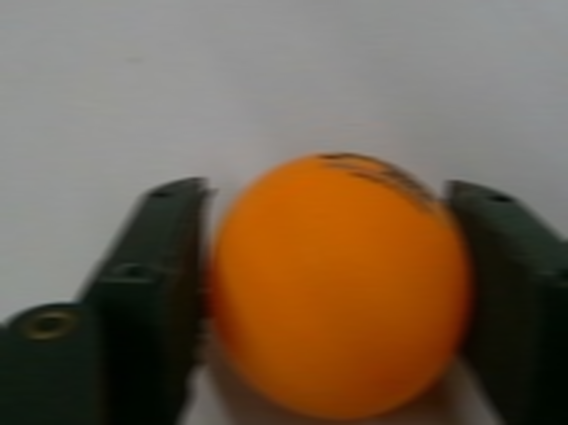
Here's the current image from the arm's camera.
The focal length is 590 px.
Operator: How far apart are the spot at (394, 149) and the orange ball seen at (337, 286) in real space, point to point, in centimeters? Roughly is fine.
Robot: ~6 cm
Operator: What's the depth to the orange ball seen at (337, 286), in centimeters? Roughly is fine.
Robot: ~7 cm
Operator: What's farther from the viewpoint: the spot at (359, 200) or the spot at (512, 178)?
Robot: the spot at (512, 178)
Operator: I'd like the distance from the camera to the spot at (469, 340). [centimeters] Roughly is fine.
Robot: ~8 cm
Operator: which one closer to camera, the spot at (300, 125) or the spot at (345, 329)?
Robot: the spot at (345, 329)
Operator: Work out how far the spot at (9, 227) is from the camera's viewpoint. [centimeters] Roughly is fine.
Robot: ~12 cm
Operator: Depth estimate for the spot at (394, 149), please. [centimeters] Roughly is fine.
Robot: ~13 cm
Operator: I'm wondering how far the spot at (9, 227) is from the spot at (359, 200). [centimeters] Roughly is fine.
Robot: ~8 cm
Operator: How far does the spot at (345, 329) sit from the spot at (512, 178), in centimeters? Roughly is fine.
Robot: ~7 cm
